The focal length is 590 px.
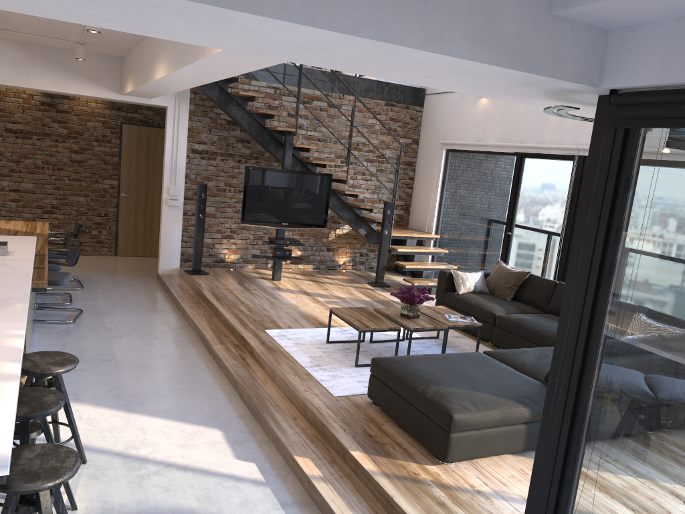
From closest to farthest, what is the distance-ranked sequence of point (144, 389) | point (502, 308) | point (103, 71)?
point (144, 389) < point (502, 308) < point (103, 71)

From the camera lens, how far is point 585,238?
2156 millimetres

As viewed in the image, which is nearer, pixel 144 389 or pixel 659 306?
pixel 659 306

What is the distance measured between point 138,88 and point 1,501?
440 centimetres

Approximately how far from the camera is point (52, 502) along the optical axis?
7.81 ft

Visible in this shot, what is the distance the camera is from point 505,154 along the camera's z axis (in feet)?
25.6

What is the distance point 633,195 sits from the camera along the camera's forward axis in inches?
79.8

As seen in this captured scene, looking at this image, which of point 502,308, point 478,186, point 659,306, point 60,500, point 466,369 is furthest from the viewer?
point 478,186

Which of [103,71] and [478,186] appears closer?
[103,71]

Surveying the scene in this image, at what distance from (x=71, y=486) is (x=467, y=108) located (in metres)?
7.03

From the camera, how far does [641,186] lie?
6.57 ft

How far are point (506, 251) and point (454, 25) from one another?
6.40 m

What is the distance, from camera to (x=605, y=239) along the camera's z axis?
6.87 ft

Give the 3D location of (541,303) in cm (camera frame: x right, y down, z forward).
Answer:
(215, 40, 642)

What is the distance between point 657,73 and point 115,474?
3.33 meters

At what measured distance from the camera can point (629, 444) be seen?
2027 millimetres

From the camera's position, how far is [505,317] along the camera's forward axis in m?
5.96

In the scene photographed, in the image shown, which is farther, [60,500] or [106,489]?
[106,489]

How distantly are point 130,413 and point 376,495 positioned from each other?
6.37 ft

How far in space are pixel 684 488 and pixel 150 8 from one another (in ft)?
6.82

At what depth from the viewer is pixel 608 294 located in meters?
2.11

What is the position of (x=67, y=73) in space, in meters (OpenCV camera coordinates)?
(-3.34, -2.34, 7.22)

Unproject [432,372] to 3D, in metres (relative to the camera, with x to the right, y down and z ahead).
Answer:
(0.61, 0.72, 4.02)
